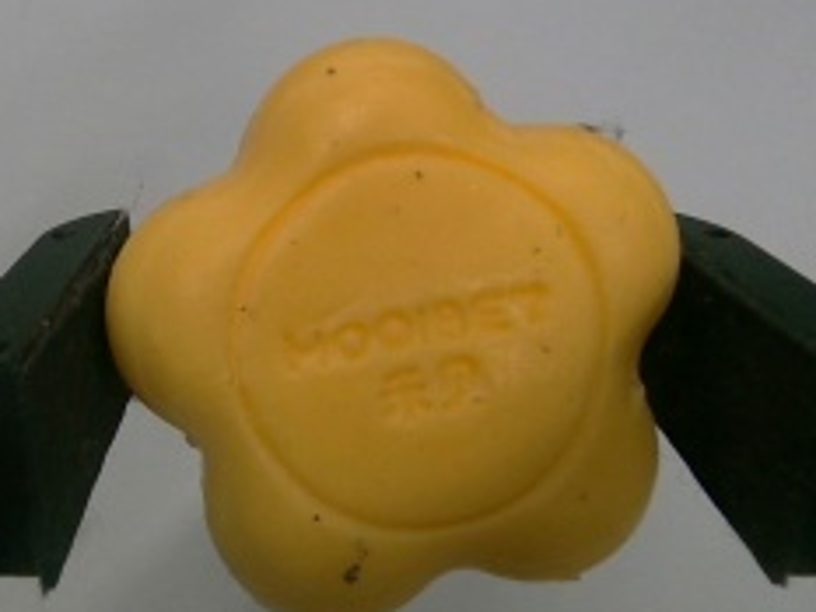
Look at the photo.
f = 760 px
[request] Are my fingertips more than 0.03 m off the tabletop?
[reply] yes
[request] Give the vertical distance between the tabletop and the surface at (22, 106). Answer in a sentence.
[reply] Its height is 0.00 m.
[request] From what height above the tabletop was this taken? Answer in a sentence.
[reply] It's 0.18 m up.
